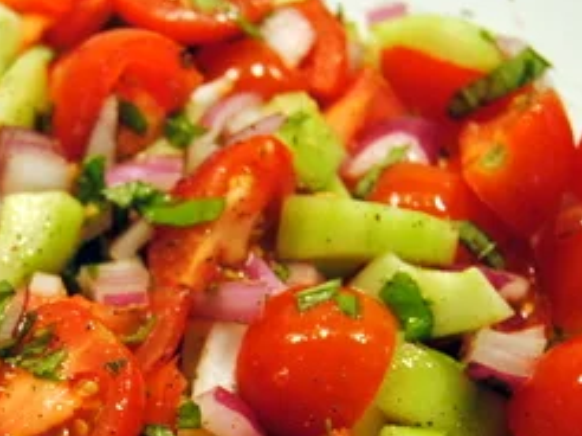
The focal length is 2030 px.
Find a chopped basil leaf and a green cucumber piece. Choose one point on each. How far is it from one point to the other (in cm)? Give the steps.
Chopped basil leaf: at (498, 84), depth ≈ 33.3 cm
Green cucumber piece: at (360, 233), depth ≈ 30.6 cm
Gap in the image plane ≈ 3.7 cm
Depth gap = 33.3 - 30.6 = 2.7 cm
Straight-line distance = √(gap in the image plane² + depth gap²) = √(3.7² + 2.7²) = 4.6 cm
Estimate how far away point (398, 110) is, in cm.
34.9
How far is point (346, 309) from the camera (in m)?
0.281
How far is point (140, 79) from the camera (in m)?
0.329
